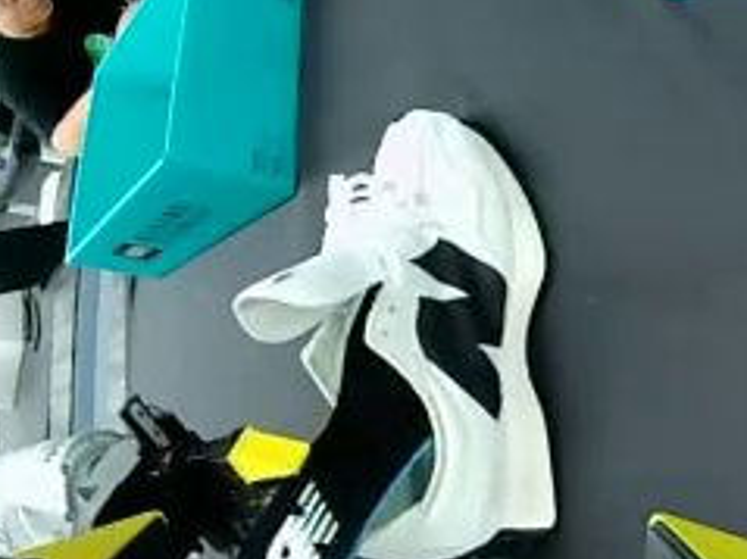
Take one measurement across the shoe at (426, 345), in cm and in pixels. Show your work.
Physical span ≈ 24.3 cm
Edges: (342, 180), (522, 533)
Span in the image = √((522 − 342)² + (533 − 180)²) = 396 px
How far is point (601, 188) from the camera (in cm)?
37.1
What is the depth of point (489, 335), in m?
0.366
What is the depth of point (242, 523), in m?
0.380
